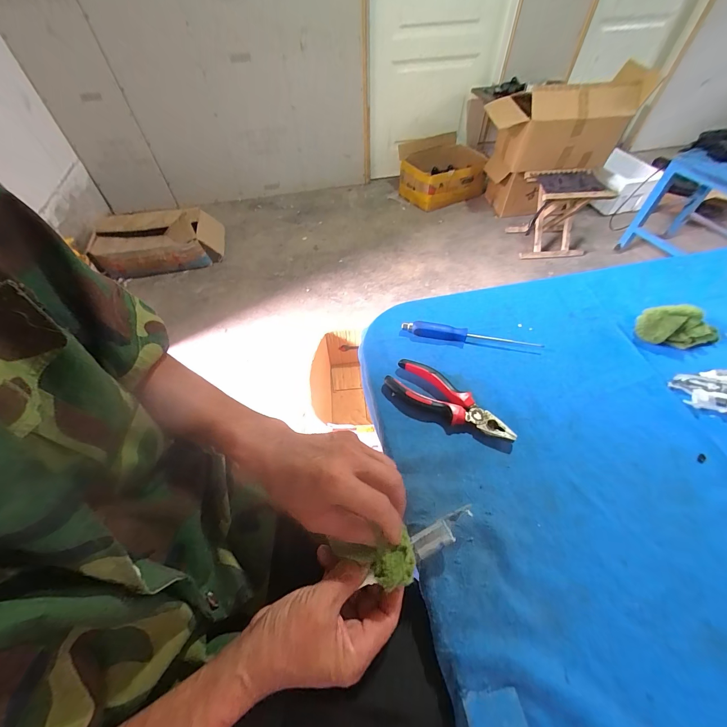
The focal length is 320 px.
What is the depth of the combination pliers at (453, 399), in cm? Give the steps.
Edge pixels: (388, 375), (513, 442)
Actual size parallel to the image plane: about 17.2 cm
Apparent size = sqrt((513 - 388)^2 + (442 - 375)^2) = 142 px
Depth = focal length * actual size / apparent size = 320 * 17.2 / 142 = 38.8 cm
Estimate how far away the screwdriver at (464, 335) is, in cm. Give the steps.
Edge pixels: (401, 325), (540, 347)
Actual size parallel to the image plane: about 20.2 cm
Apparent size = sqrt((540 - 401)^2 + (347 - 325)^2) = 141 px
Depth = focal length * actual size / apparent size = 320 * 20.2 / 141 = 45.8 cm
